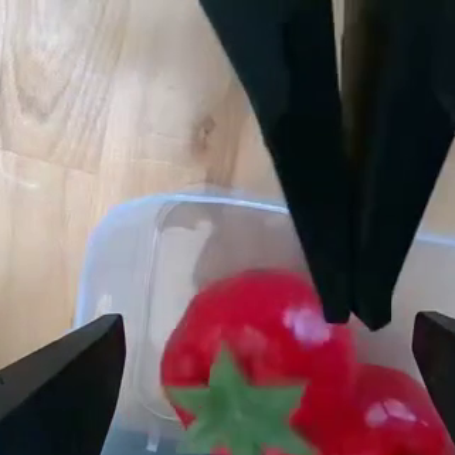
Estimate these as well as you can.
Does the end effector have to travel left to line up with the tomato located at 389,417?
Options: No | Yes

No

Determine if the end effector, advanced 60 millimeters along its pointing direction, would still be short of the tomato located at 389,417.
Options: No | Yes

No

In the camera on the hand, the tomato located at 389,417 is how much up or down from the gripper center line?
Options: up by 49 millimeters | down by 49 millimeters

down by 49 millimeters

